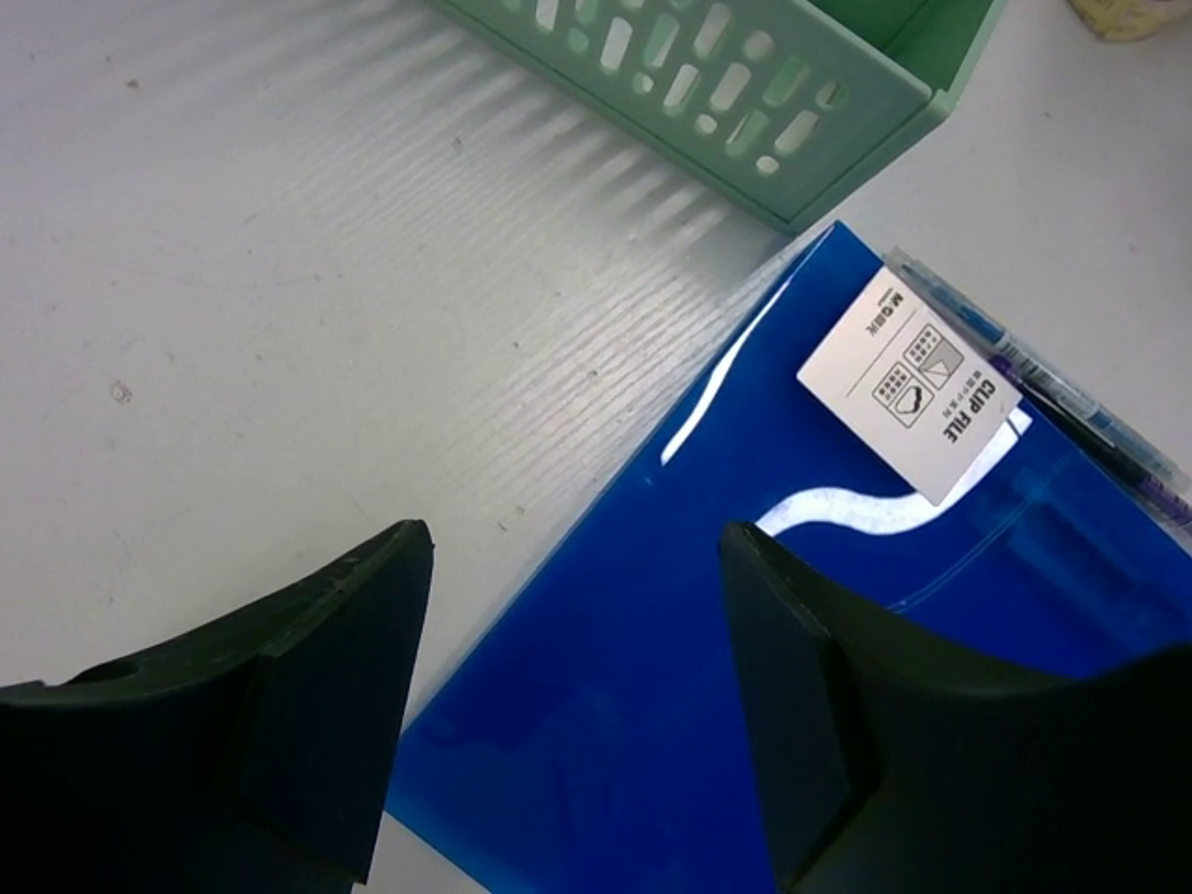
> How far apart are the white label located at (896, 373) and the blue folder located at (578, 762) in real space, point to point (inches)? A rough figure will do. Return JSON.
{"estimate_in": 7}
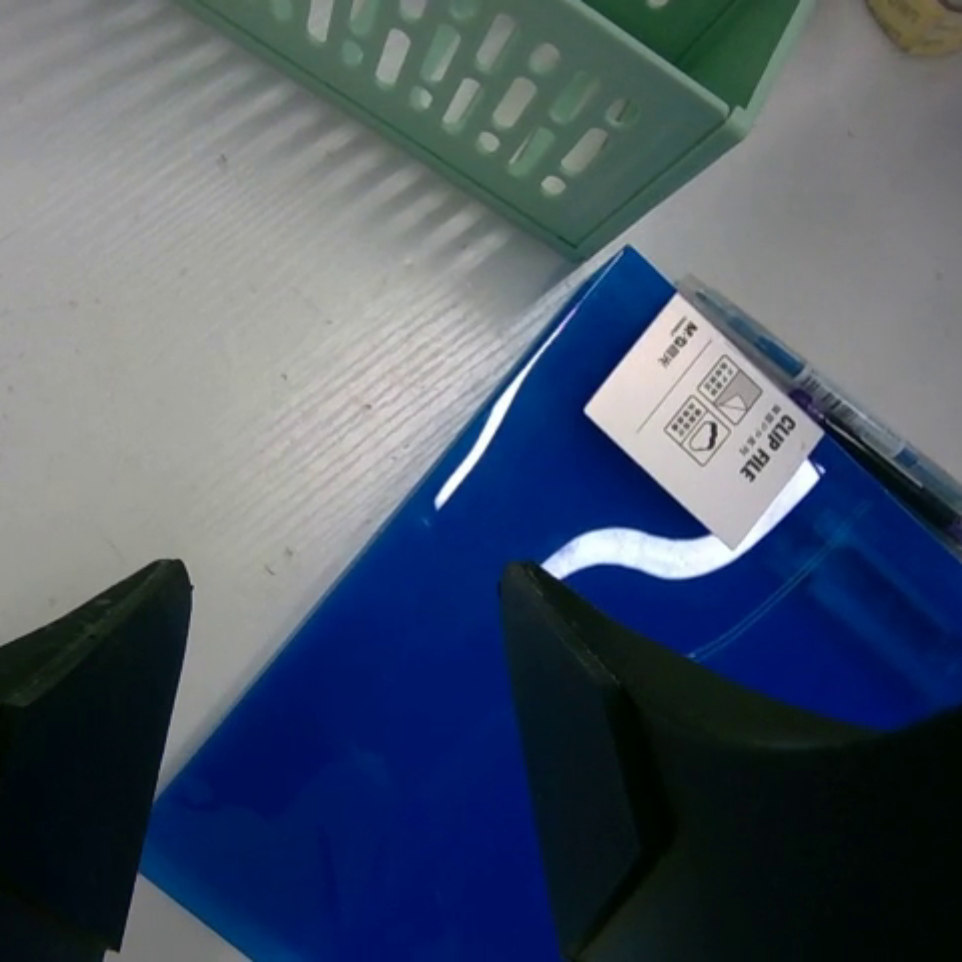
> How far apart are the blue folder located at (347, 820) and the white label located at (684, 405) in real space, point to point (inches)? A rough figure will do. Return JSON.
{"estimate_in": 7}
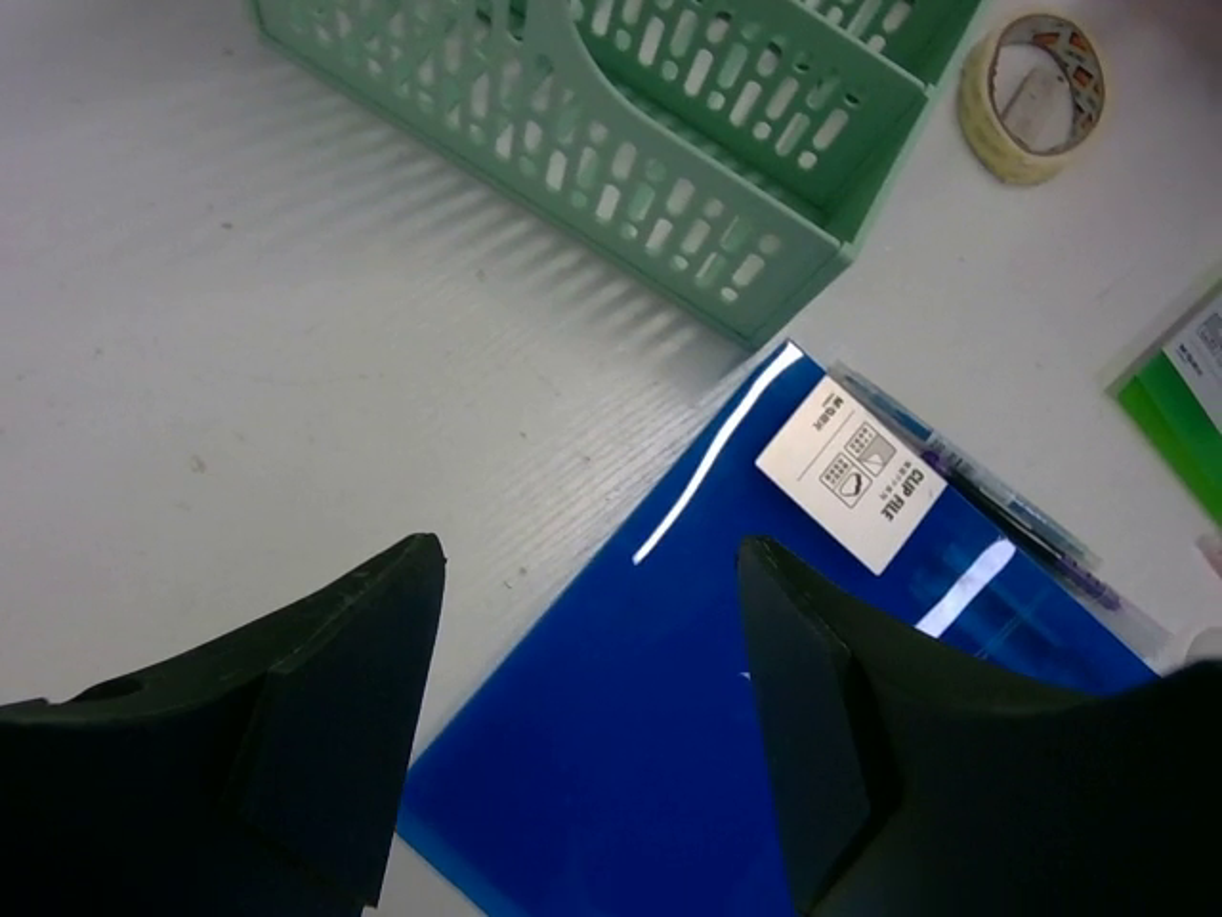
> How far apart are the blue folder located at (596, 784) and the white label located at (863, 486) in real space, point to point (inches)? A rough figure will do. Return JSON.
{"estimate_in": 6}
